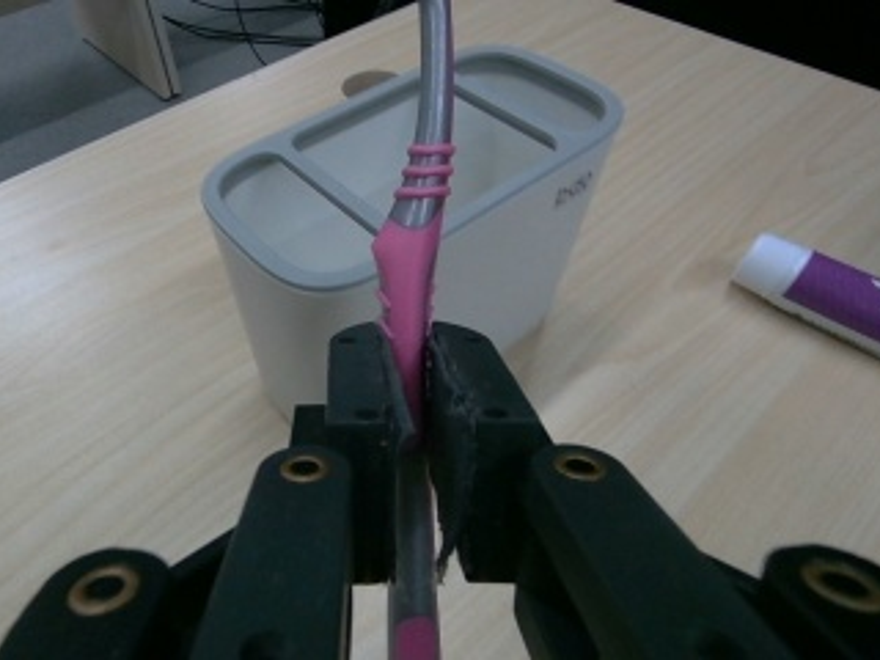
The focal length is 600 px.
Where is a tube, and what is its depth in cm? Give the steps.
Position in the image: (878, 314)
Opposite edges: (833, 334), (864, 273)
Apparent span = sqrt((864 - 833)^2 + (334 - 273)^2) = 68 px
Physical span ≈ 3.0 cm
Distance = focal length * physical span / apparent span = 600 * 3.0 / 68 = 26.5 cm
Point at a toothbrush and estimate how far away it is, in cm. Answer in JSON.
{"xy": [408, 237], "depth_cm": 9.8}
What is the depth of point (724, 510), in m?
0.237
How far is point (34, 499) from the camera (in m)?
0.248
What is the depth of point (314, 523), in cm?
6.1
